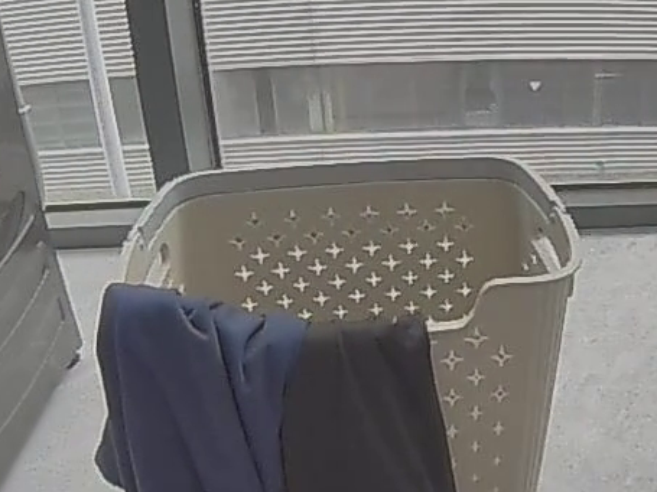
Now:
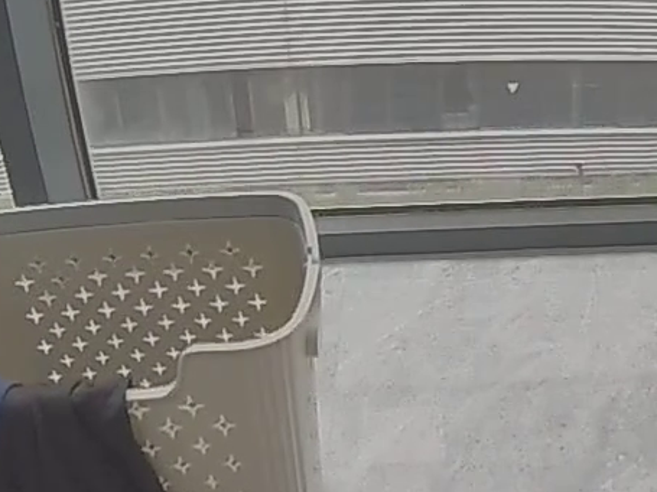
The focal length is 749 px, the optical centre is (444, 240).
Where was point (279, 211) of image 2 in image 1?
[497, 172]
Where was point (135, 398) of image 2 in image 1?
[433, 330]
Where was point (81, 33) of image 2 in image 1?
[218, 14]
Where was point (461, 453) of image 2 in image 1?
[623, 405]
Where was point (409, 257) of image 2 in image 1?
hidden
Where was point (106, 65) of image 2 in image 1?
[241, 46]
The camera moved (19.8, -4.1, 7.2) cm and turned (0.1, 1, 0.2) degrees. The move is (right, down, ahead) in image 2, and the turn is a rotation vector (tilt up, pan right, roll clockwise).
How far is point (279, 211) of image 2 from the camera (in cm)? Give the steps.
Match in image 1: (497, 172)
Lens distortion: small
Corrected for the turn = (497, 172) rotated by (-0.1, -1, -0.2) degrees = (484, 173)
Disparity in x = 484 - 279 = 205 px
Pixels from centre = 484 - 444 = 40 px
Depth = (focal length * move right - pixels from centre * move ahead) / disparity = (749 * 19.8 - 40 * 7.2) / 205 = (14830.2 - 288) / 205 = 14542.2 / 205 = 70.9 cm
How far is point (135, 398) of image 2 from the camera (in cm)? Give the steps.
Match in image 1: (433, 330)
Lens distortion: too large to triangulate
Estimated depth ~ 49.9 cm
